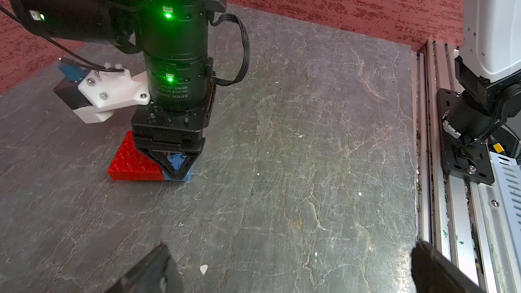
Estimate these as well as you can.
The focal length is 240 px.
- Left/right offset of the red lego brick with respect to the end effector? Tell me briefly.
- 8 in left, roughly.
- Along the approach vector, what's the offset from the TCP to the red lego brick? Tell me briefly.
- Something like 8 in.
